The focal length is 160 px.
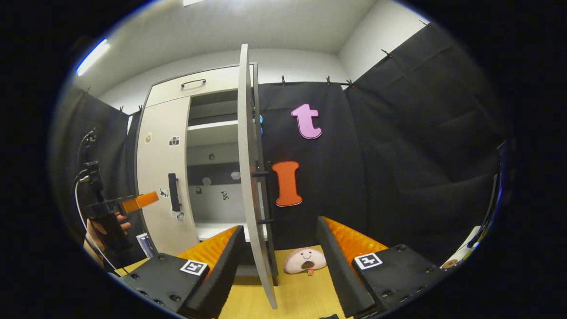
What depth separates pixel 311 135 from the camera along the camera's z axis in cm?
105.3

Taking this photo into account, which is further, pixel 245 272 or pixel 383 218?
pixel 383 218

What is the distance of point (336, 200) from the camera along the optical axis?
0.983m

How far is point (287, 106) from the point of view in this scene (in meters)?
1.097

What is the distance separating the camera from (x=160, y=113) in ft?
1.570

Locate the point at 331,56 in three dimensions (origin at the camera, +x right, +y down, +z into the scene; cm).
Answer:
(85.2, -201.0, 202.1)

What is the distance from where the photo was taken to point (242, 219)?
757mm

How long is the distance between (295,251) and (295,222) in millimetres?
273

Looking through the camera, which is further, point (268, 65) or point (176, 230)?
point (268, 65)

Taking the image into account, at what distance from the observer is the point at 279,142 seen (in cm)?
105.0

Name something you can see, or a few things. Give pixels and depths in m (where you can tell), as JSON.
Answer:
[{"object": "pink smiling plush toy", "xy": [305, 260], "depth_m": 0.648}, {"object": "wooden floor", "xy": [300, 295]}]

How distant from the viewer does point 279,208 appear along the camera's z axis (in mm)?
993

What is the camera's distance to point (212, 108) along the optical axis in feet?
2.223

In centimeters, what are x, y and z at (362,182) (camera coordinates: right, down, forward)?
(55.7, 18.6, 97.7)

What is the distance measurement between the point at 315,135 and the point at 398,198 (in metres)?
0.734

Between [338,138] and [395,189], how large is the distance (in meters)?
0.557

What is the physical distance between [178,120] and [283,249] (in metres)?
1.103

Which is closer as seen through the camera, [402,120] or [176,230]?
[176,230]
